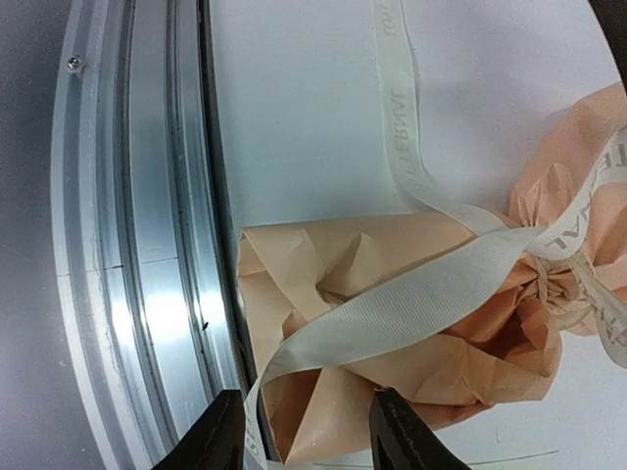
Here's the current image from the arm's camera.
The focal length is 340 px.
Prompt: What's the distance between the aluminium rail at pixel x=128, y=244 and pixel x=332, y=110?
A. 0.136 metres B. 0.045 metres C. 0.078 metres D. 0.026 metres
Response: A

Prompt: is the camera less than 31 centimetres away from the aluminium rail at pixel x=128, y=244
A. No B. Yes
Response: B

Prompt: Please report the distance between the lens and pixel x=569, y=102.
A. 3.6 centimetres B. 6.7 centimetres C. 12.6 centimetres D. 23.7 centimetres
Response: D

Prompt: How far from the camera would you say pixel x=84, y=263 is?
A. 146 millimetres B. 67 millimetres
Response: A

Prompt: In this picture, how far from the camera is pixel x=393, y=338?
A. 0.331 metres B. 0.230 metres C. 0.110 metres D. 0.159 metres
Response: C

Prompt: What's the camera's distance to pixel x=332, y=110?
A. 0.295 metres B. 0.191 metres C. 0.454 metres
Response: B

